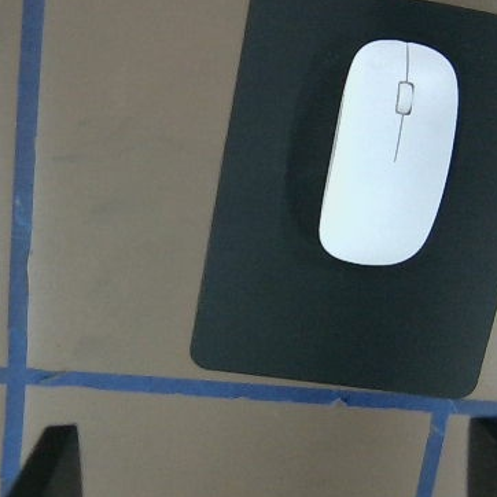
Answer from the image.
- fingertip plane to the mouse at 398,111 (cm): 15.2
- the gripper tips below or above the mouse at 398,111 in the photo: below
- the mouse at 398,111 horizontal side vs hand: right
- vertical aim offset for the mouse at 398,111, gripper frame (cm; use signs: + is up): +8.5
